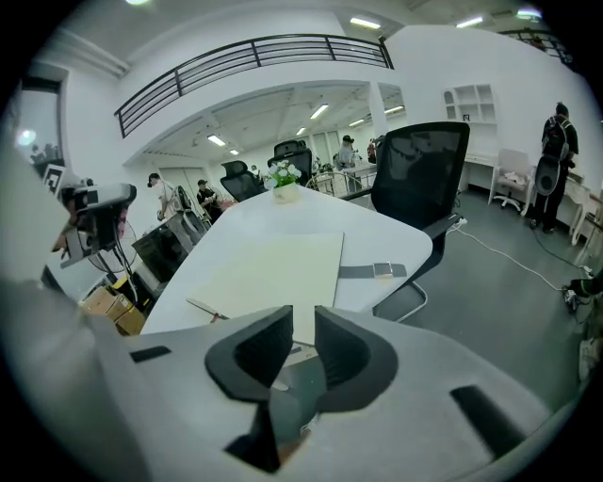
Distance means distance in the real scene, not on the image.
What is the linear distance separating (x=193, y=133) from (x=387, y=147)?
4.31 meters

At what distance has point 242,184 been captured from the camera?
1.40 meters

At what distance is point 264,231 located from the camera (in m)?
0.42

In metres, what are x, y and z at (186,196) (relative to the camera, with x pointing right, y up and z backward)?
(-1.746, 0.590, -1.722)

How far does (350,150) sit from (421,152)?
289.4 cm

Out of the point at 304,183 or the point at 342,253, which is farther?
the point at 304,183

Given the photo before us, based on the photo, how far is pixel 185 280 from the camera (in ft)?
0.98

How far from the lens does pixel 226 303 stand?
0.650 ft

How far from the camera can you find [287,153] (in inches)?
56.64

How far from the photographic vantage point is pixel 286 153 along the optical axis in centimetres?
144.0

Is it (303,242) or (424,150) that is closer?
(303,242)

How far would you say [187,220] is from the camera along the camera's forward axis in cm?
174.0

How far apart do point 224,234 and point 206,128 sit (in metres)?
4.09

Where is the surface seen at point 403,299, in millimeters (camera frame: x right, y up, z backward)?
(688, -439, -798)

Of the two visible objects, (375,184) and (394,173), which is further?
(375,184)

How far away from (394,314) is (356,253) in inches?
33.91

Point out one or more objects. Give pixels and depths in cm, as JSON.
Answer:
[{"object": "black office chair", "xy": [425, 179], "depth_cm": 45.9}]

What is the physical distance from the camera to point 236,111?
2.51 meters
